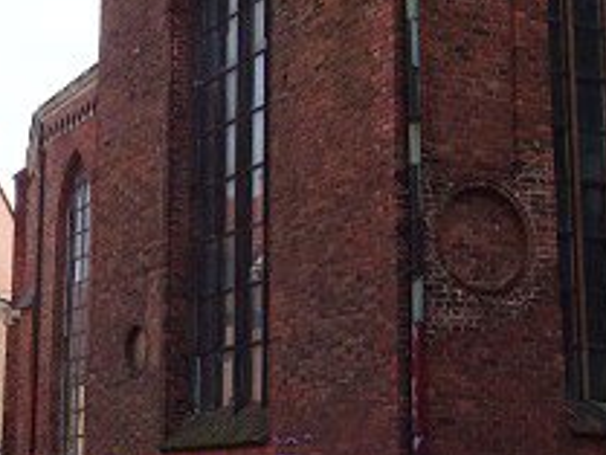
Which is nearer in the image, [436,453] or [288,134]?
[436,453]

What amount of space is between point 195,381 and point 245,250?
1531 mm

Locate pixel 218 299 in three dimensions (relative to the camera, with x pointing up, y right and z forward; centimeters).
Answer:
(-71, -83, 1488)

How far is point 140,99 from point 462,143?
5441 millimetres

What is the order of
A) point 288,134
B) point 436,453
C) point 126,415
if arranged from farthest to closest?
1. point 126,415
2. point 288,134
3. point 436,453

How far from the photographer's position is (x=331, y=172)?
12459 mm

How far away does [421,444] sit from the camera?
11.0 m

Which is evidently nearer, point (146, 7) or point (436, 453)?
point (436, 453)

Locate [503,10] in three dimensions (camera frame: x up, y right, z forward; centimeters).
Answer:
(173, 158, 1211)

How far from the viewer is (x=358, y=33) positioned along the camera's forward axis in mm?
12262

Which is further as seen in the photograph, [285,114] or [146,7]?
[146,7]

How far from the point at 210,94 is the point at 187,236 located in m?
1.49

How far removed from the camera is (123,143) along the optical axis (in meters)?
16.5

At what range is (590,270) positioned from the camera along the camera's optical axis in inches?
496

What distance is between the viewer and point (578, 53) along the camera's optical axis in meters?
12.9

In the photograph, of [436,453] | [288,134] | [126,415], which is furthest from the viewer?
[126,415]

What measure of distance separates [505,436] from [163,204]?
5.31 m

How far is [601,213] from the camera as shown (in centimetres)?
1274

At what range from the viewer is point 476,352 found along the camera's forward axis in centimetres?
1138

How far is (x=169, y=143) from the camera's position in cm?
1555

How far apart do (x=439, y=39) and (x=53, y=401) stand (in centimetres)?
1200

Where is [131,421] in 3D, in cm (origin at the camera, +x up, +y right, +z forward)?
(-200, -176, 1552)

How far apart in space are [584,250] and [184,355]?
4.48m
